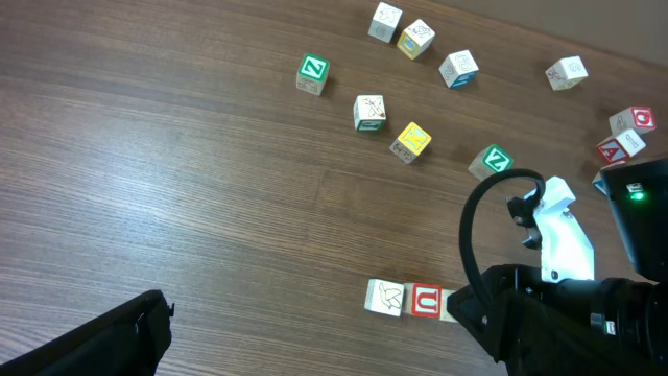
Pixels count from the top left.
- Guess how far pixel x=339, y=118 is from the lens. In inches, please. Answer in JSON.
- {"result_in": 15.9}
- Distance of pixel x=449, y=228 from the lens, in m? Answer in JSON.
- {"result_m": 0.383}
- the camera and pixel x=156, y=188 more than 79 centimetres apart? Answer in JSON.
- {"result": false}
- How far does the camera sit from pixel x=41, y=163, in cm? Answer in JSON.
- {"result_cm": 34.6}
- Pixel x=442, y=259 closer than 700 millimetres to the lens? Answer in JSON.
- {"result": true}
